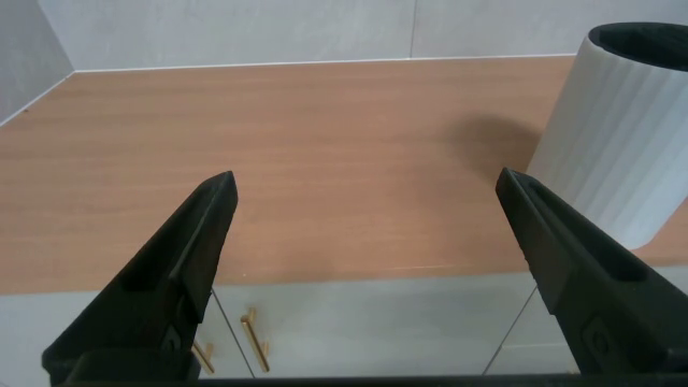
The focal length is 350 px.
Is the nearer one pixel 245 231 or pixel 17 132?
pixel 245 231

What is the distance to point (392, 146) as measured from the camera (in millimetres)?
542

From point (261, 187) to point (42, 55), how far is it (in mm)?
648

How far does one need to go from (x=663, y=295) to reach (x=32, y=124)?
0.852m

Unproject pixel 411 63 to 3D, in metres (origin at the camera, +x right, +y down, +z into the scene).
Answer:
(0.153, -0.310, 0.811)

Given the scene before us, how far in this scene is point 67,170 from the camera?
1.662ft

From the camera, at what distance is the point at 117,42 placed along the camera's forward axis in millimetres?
760

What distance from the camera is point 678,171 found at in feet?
1.013

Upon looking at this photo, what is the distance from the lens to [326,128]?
1.921 ft

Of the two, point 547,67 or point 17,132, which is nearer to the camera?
point 17,132

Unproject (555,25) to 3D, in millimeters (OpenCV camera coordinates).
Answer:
(481, -393, 788)

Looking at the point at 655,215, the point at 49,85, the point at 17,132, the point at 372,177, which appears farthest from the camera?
the point at 49,85

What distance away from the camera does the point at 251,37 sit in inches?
30.35

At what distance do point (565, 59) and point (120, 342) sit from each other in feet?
3.313

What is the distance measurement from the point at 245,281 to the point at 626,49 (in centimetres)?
44.4

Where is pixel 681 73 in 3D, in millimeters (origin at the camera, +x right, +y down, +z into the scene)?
(260, -95, 265)

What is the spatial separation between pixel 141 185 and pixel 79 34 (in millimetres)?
530

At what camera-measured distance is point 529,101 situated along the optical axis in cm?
65.6

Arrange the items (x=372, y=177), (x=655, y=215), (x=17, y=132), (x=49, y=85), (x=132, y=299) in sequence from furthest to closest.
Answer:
(x=49, y=85), (x=17, y=132), (x=372, y=177), (x=655, y=215), (x=132, y=299)

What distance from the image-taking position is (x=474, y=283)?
0.402 m

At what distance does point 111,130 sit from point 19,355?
35.8 centimetres

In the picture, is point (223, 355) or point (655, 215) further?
point (223, 355)

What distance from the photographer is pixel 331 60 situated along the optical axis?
2.695 ft
